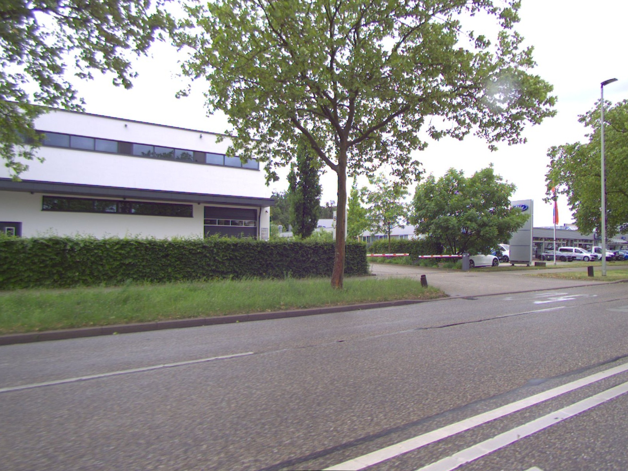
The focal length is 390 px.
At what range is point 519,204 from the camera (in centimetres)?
2787

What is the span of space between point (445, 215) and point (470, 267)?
3520 mm

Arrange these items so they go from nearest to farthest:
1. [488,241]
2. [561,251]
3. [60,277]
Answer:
[60,277] → [488,241] → [561,251]

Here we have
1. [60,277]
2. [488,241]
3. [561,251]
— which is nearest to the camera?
[60,277]

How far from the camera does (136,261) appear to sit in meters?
13.7

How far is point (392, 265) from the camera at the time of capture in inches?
971

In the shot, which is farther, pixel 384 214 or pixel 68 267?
pixel 384 214

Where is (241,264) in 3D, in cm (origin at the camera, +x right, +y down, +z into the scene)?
(-290, 112, 1568)

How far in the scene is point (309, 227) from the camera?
20.9 metres

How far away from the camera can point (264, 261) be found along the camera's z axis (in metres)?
16.2

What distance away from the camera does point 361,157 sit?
15678 mm

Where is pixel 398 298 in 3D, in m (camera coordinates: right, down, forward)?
(2.59, 1.86, 11.70)

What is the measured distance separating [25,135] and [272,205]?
21201mm

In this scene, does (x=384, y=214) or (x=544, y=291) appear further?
(x=384, y=214)

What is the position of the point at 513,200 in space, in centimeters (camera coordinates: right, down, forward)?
(1485, -249, 2835)

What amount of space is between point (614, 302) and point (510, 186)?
656 inches

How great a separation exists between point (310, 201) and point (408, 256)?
1126 cm

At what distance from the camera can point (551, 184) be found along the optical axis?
27.7 metres

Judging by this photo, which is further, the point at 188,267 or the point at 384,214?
the point at 384,214

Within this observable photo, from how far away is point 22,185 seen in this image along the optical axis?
73.5 ft

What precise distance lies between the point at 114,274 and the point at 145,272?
95 centimetres

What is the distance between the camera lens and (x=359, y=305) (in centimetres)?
1095

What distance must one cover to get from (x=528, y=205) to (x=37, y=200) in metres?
32.7
